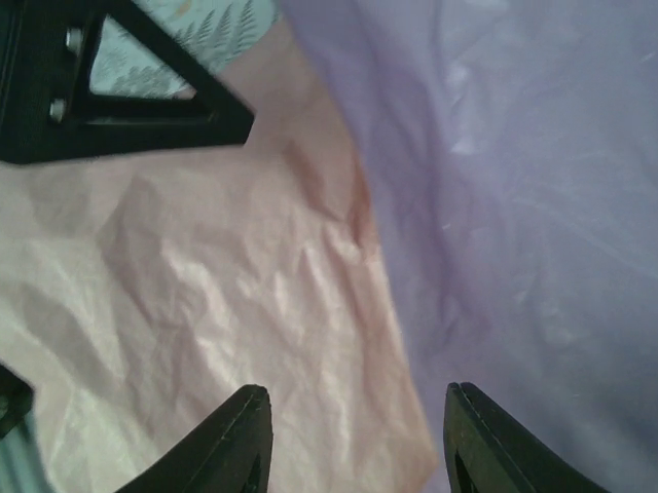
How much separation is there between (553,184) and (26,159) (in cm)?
18.5

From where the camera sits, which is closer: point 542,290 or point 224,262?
point 542,290

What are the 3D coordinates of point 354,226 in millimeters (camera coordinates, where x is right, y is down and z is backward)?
(13, -10, -222)

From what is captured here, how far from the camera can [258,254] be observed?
0.707 ft

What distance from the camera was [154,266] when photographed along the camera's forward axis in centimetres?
21.0

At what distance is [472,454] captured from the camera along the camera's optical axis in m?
0.076

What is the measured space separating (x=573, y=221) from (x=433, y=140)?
0.225 feet

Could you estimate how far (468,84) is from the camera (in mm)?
194

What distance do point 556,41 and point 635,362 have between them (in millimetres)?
138

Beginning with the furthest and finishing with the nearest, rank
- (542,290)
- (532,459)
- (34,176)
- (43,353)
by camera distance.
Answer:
(34,176)
(43,353)
(542,290)
(532,459)

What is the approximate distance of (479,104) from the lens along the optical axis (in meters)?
0.189

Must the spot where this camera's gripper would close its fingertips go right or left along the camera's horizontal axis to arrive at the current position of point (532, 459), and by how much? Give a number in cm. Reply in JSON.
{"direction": "right", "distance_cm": 2.1}

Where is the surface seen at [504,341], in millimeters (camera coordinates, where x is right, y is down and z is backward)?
(66, 36, -162)

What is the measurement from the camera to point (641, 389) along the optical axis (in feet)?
0.474

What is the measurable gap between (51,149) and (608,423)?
203 millimetres

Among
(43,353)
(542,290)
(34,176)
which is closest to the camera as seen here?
(542,290)

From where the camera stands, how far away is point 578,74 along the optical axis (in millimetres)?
184

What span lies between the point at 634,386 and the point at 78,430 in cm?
20.7

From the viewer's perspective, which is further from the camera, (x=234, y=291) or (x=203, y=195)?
(x=203, y=195)

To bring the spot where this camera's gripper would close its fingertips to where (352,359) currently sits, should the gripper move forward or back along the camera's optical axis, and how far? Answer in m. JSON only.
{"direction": "forward", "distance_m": 0.111}

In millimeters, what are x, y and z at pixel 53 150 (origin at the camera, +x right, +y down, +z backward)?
(-86, -30, -142)

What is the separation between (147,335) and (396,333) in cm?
11.1

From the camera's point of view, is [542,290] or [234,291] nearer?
[542,290]

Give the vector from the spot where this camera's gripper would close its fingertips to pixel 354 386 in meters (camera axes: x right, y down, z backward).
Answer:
(0.004, 0.030, -0.108)

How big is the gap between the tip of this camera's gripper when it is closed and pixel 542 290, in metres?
0.103

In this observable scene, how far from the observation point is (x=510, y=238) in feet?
0.560

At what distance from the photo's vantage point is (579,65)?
18.5cm
